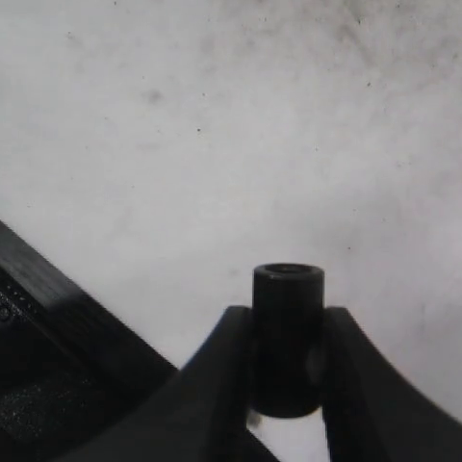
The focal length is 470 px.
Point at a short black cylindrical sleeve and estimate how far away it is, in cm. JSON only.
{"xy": [289, 290], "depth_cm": 10.9}
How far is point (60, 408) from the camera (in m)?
0.30
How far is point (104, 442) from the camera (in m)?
0.06
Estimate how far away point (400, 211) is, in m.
0.30
